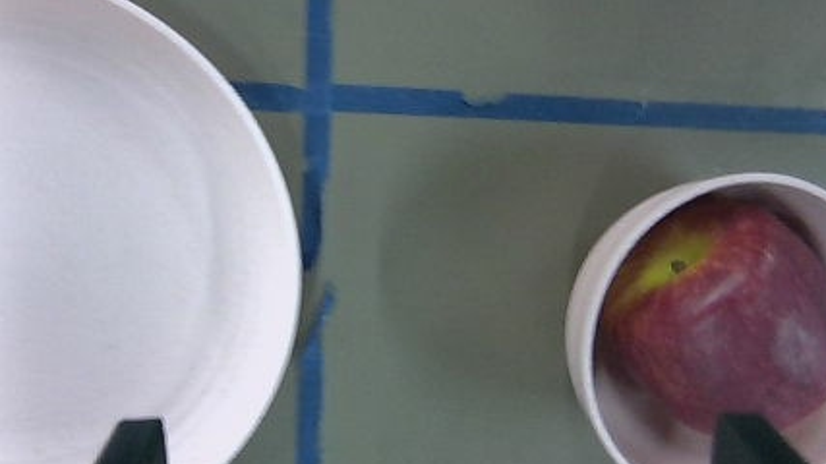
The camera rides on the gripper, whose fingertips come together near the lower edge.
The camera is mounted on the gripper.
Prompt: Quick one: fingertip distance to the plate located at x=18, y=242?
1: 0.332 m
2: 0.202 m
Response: 2: 0.202 m

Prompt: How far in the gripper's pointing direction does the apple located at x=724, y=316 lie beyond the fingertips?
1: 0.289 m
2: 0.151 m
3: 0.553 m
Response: 2: 0.151 m

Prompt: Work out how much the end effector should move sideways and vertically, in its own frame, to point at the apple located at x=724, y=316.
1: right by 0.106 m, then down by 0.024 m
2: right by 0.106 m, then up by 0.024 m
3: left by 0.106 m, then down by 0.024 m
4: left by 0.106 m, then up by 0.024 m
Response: 1: right by 0.106 m, then down by 0.024 m

